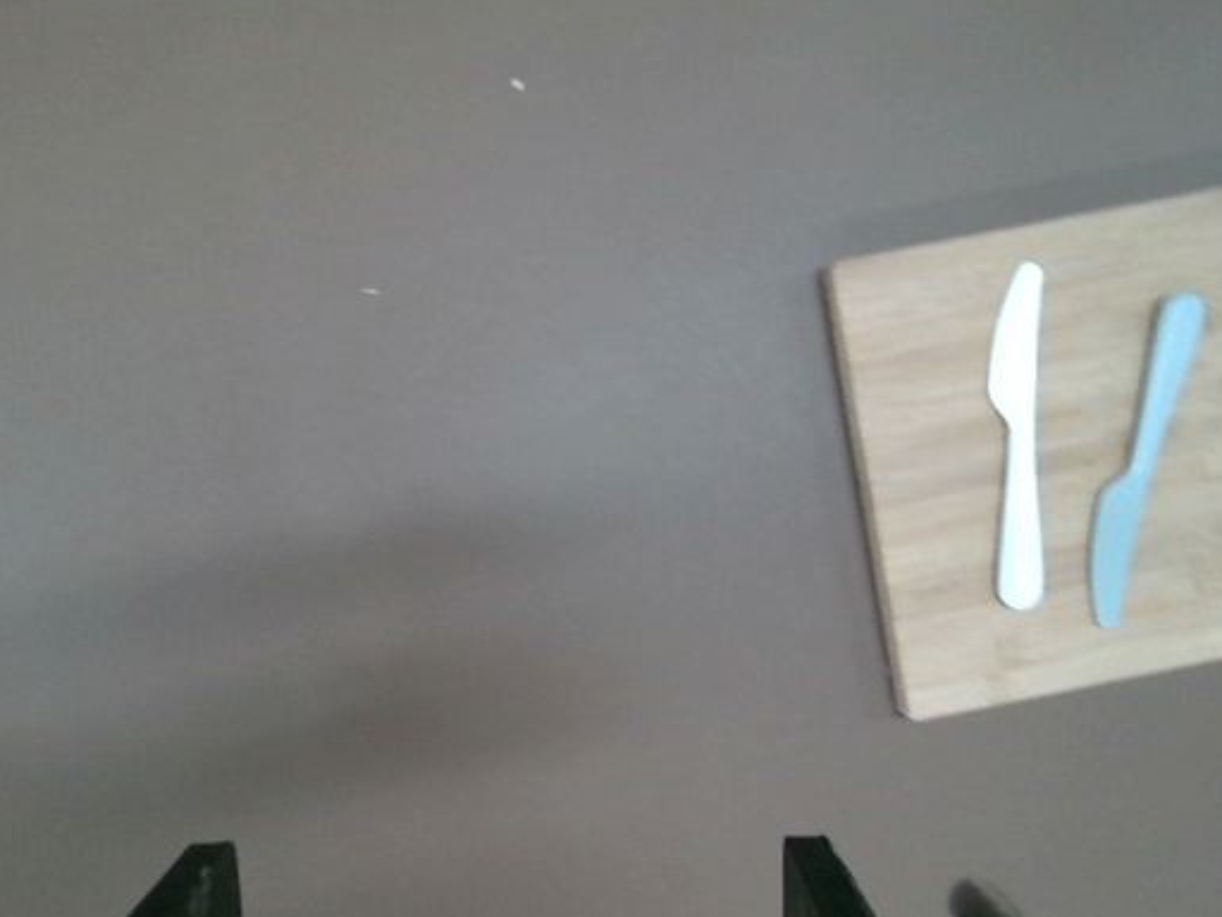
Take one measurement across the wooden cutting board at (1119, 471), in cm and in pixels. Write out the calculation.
Real size ≈ 23.6 cm
Opposite edges: (1072, 219), (1157, 669)
Size in the image = √((1157 − 1072)² + (669 − 219)²) = 458 px
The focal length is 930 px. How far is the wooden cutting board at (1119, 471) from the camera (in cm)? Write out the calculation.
Distance = focal length × real size / size in the image = 930 × 23.6 / 458 = 47.9 cm
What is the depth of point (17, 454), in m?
0.46
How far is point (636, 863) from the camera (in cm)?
49.0
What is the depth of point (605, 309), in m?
0.47
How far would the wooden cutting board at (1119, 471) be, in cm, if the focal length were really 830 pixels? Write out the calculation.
Distance = focal length × real size / size in the image = 830 × 23.6 / 458 = 42.8 cm
